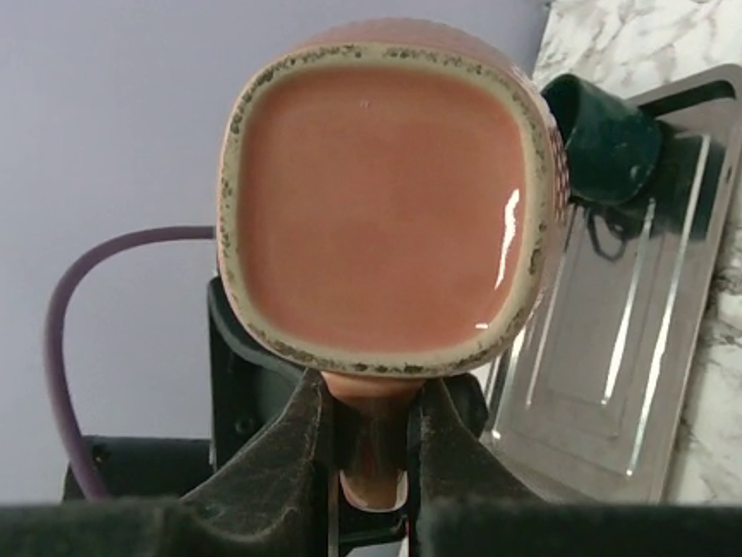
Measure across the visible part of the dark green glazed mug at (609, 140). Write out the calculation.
Real span ≈ 9.7 cm
Edge pixels: (593, 85), (627, 200)
Span in pixels = √((627 − 593)² + (200 − 85)²) = 120 px
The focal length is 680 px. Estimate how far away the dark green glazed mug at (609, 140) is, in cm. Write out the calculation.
Distance from the camera = focal length × real span ÷ span in pixels = 680 × 9.7 ÷ 120 = 55.0 cm
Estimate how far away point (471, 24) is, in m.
0.823
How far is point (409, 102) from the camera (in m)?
0.097
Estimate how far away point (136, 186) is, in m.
0.702
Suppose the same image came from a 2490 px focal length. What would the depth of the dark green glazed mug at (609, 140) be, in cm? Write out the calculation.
Distance from the camera = focal length × real span ÷ span in pixels = 2490 × 9.7 ÷ 120 = 201.3 cm
